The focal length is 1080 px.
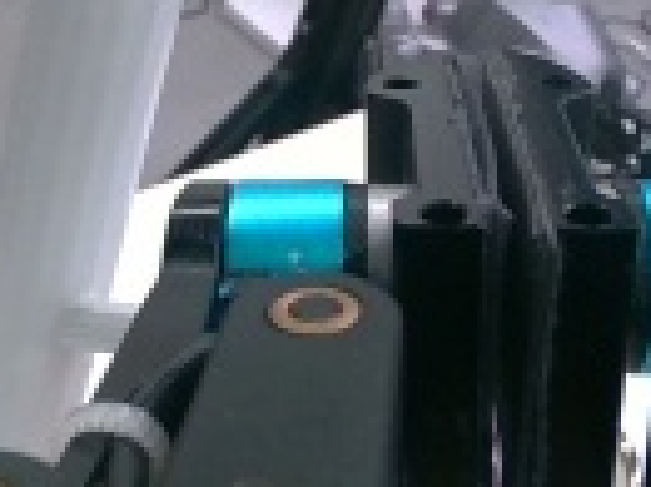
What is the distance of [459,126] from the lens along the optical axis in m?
0.105

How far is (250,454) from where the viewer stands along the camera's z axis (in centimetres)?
6.2

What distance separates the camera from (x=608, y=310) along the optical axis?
0.279 ft

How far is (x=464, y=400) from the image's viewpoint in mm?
89

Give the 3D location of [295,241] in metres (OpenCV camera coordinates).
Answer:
(-0.002, 0.000, 0.092)

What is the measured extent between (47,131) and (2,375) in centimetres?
4.0

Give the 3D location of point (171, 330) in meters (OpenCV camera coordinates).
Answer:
(-0.012, 0.006, 0.084)

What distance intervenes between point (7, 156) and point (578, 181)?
0.286 feet

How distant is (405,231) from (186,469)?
3.2cm

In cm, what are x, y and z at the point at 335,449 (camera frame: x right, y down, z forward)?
(0.1, 1.1, 6.2)

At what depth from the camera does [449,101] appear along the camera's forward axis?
0.367ft

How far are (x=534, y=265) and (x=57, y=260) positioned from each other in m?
0.086

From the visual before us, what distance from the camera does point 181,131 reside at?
5.973 ft

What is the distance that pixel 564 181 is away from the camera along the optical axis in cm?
9.0

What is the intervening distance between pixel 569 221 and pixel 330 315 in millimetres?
23

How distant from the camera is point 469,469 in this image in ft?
0.298

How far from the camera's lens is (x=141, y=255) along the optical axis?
1.645 ft
